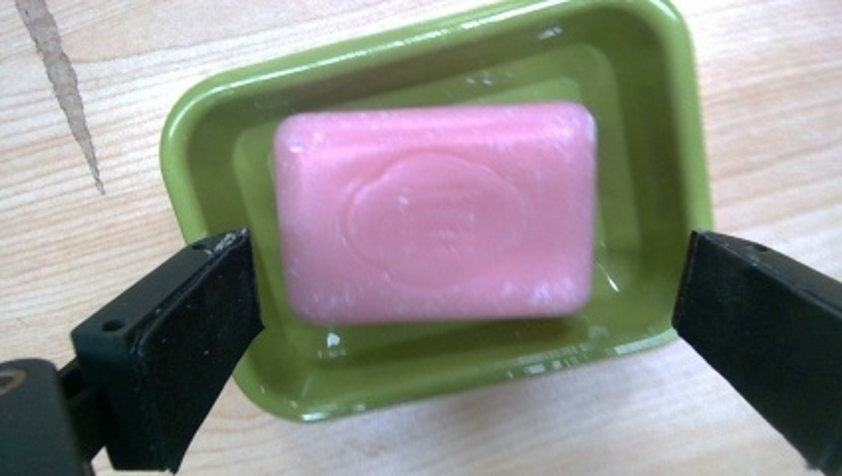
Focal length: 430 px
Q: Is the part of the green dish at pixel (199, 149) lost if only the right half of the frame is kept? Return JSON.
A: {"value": "yes"}
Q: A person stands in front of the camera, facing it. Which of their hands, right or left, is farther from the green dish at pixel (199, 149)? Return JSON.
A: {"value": "left"}
